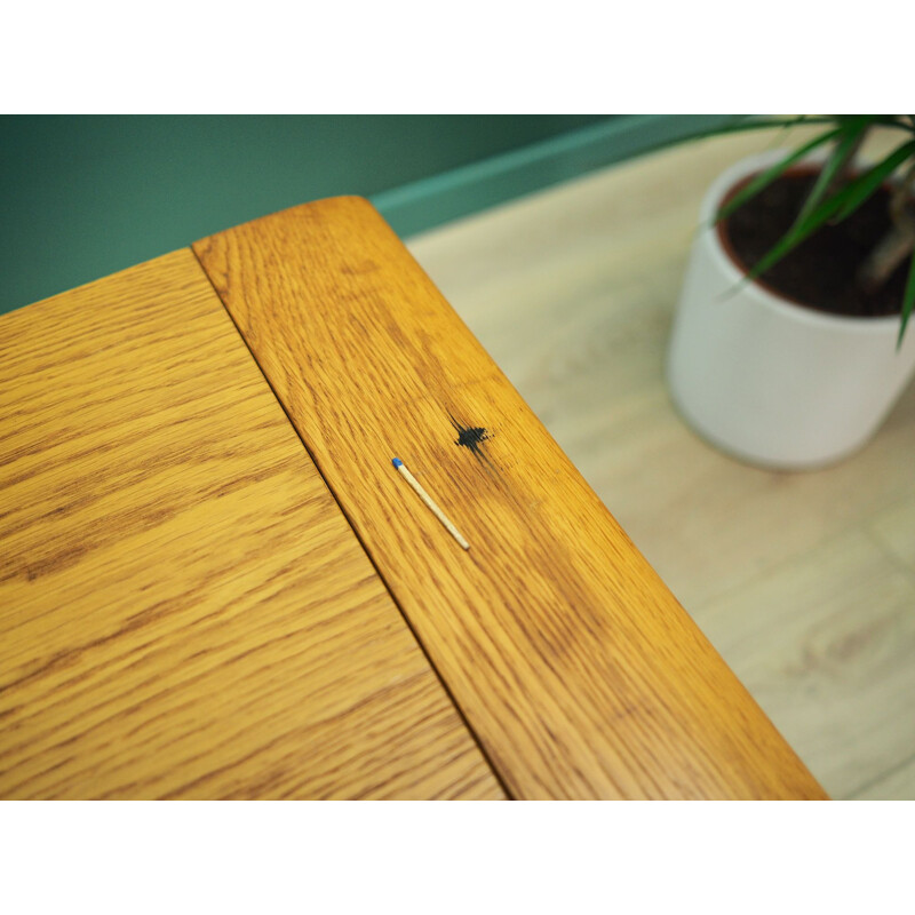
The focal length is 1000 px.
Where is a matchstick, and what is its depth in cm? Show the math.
Position in the image: (429, 502)
Edge pixels: (394, 459), (468, 549)
Size in pixels = √((468 - 394)² + (549 - 459)²) = 117 px
Physical size ≈ 3.9 cm
Depth = focal length × physical size / size in pixels = 1000 × 3.9 / 117 = 33.3 cm
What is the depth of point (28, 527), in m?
0.33
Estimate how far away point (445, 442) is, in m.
0.34
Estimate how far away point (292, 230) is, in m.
0.41
